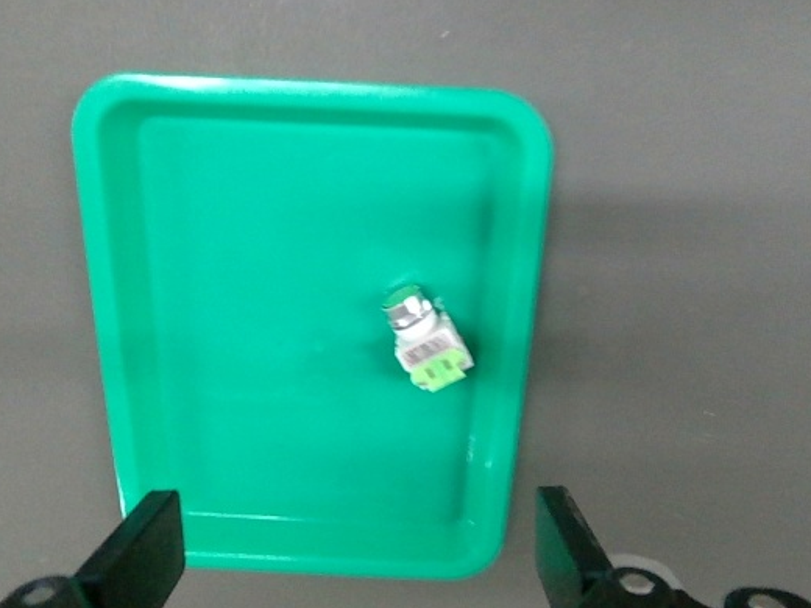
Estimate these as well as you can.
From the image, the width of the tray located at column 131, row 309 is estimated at 263 mm.
